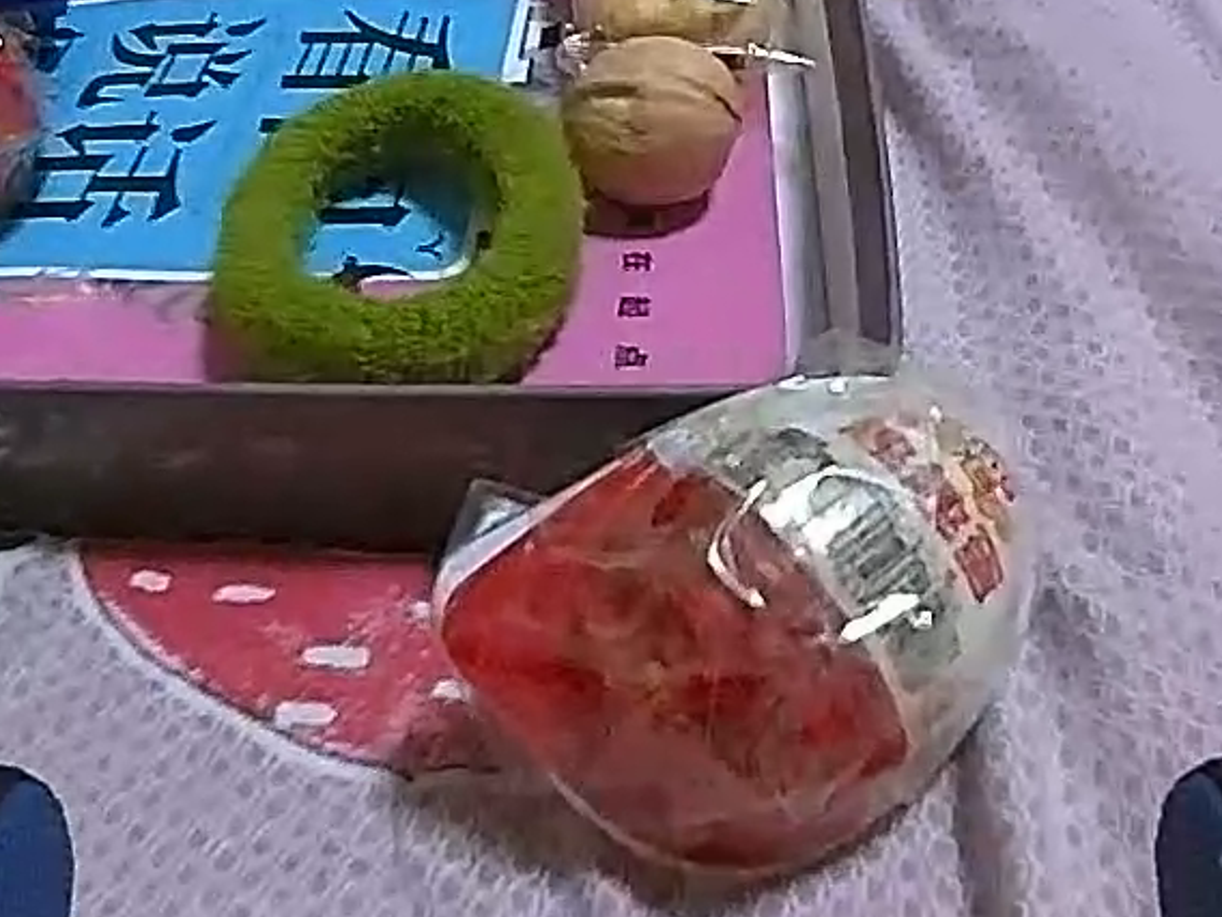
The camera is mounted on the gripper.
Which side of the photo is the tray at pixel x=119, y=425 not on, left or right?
Right
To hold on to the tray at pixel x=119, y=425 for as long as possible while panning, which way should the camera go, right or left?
Left
